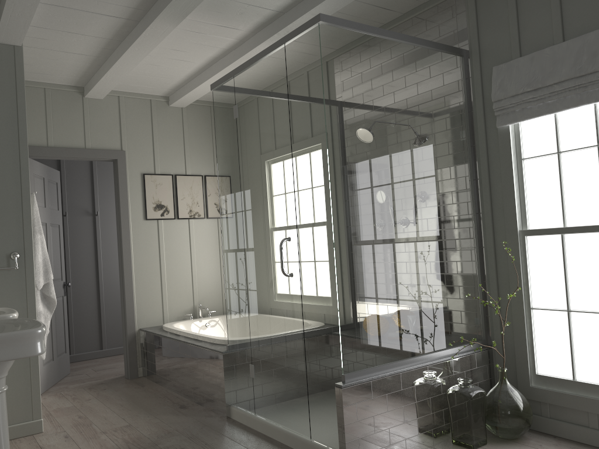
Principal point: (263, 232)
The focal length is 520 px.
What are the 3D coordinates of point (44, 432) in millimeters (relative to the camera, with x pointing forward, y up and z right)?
(3532, -1369, -1499)

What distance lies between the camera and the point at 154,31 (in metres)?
3.53

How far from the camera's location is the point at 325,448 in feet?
9.04

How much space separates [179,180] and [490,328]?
3290mm

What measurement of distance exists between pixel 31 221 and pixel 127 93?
198 cm

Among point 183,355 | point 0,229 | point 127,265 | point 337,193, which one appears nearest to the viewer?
point 337,193

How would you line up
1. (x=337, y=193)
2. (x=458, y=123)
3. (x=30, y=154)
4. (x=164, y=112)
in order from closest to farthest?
1. (x=337, y=193)
2. (x=458, y=123)
3. (x=30, y=154)
4. (x=164, y=112)

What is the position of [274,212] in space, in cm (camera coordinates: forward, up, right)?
(310, 12, 6)

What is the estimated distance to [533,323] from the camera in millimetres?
3031

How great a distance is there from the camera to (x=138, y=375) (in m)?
4.96

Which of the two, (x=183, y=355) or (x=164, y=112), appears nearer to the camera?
(x=183, y=355)

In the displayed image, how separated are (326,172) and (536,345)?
1.63 metres

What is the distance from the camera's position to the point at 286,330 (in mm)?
3037

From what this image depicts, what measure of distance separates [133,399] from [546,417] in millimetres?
2975

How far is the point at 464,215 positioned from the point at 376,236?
78 centimetres

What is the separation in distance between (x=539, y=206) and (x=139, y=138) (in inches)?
143

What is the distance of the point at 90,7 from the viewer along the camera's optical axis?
10.9 ft

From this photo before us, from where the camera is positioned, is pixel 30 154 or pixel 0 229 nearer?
pixel 0 229

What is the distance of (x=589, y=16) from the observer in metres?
2.70

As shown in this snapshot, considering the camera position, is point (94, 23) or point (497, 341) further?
point (94, 23)

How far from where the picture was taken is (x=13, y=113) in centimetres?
357

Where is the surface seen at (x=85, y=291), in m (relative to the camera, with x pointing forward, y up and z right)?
(6.03, -0.69, -2.08)

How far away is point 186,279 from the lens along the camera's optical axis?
531cm
